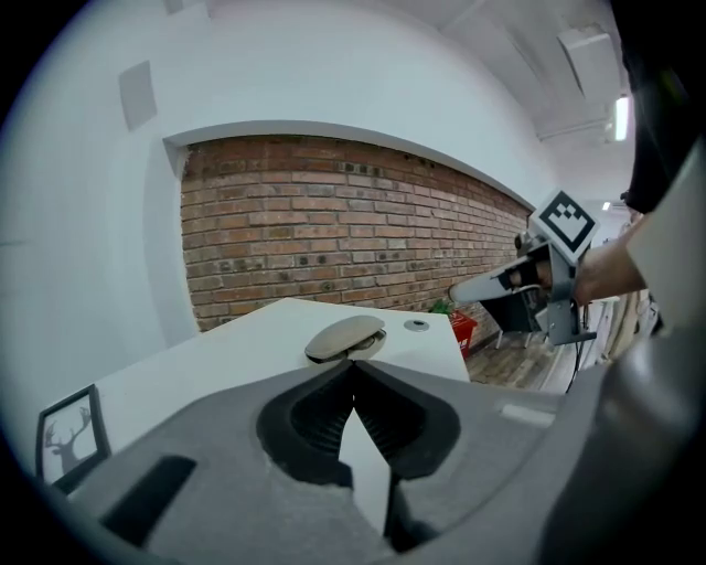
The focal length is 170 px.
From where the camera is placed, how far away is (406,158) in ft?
2.47

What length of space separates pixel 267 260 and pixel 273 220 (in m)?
0.17

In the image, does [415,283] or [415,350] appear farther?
[415,283]

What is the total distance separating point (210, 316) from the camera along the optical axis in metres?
0.58

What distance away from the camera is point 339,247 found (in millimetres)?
716

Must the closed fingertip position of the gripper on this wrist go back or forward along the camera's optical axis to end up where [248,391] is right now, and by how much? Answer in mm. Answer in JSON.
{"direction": "back", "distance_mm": 48}

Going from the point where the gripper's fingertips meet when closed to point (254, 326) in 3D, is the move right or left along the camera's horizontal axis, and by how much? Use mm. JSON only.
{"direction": "left", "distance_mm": 287}

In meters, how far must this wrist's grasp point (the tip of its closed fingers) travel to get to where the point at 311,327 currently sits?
0.34

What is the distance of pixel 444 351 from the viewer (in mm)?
296

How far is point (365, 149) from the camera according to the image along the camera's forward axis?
2.217 ft

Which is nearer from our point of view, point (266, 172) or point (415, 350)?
point (415, 350)

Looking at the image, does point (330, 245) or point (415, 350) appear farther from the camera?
point (330, 245)

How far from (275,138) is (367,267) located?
713 millimetres

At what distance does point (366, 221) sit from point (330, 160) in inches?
12.57

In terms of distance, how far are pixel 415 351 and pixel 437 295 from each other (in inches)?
30.33

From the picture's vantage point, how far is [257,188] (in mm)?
564

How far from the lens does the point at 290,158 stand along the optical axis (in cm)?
58.1

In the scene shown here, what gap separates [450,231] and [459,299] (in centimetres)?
95.1

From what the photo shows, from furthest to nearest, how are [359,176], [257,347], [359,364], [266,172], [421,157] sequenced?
[421,157], [359,176], [266,172], [257,347], [359,364]

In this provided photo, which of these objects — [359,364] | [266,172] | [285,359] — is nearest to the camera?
[359,364]

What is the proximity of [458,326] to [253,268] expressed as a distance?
105.2cm

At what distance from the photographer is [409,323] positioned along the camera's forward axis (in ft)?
1.38

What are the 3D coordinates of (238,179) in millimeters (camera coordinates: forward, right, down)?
(530, -459, -407)

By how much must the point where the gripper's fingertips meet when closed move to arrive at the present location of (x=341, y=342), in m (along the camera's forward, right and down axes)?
(0.163, -0.028, 0.052)

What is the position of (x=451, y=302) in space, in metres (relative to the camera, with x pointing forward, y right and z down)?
(1.036, 0.671, 0.153)

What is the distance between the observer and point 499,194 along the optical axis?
1093 millimetres

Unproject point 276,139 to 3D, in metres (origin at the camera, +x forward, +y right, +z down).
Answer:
(0.542, -0.325, -0.597)
